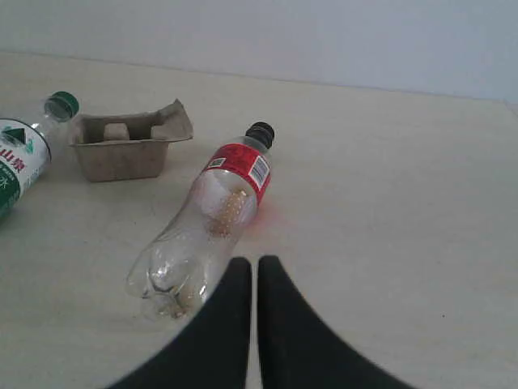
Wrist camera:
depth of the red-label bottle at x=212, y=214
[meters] 0.328 m
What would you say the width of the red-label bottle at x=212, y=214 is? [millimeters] 58 mm
